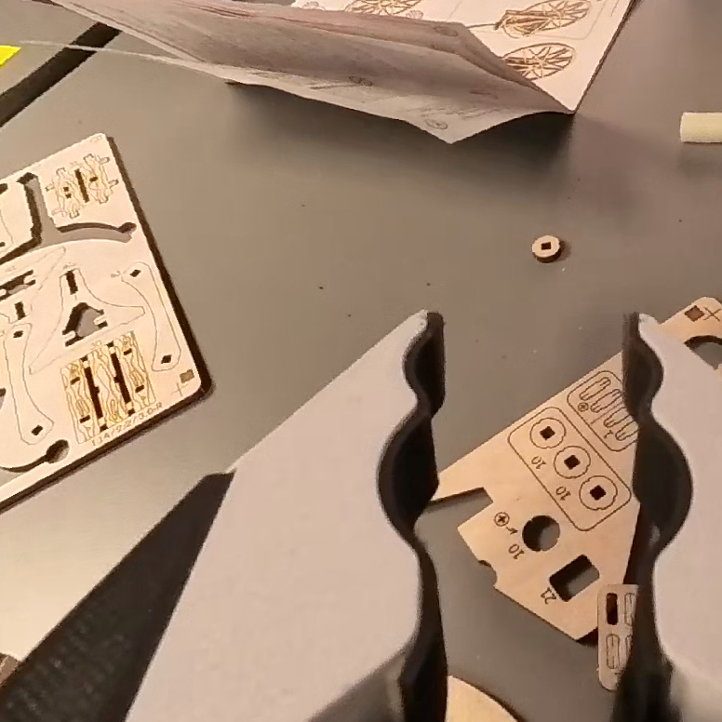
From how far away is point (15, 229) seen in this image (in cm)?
33.6

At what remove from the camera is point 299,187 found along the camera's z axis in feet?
0.972

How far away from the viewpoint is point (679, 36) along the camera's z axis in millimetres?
272

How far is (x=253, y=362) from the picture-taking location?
0.251 metres

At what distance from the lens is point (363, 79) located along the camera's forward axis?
0.797 ft

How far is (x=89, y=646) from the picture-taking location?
80mm

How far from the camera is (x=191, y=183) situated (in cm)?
32.1
